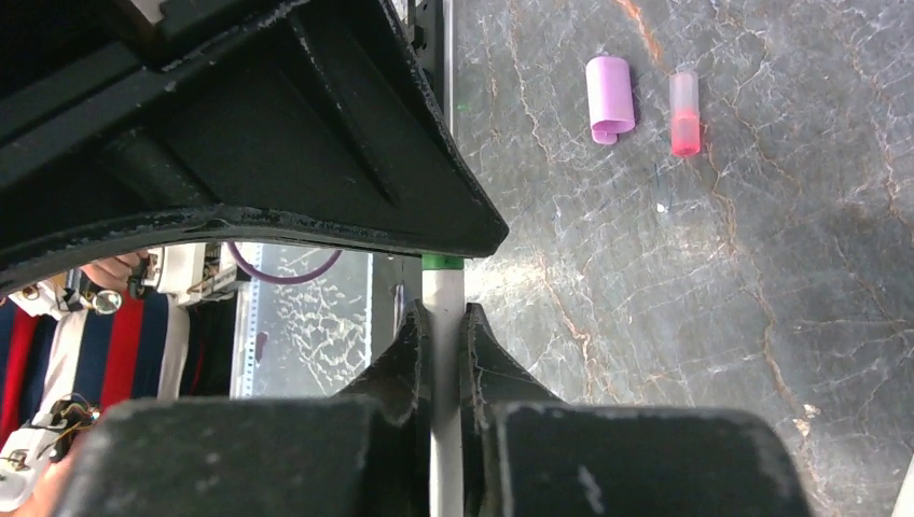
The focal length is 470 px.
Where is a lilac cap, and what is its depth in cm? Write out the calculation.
Position in the image: (610, 105)
Endpoints: (606, 56), (614, 142)
Apparent size = sqrt((614 - 606)^2 + (142 - 56)^2) = 86 px
Real size: about 4.5 cm
Distance = focal length * real size / apparent size = 470 * 4.5 / 86 = 24.6 cm
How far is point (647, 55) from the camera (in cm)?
25.1
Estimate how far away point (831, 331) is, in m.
0.176
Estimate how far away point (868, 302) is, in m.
0.169
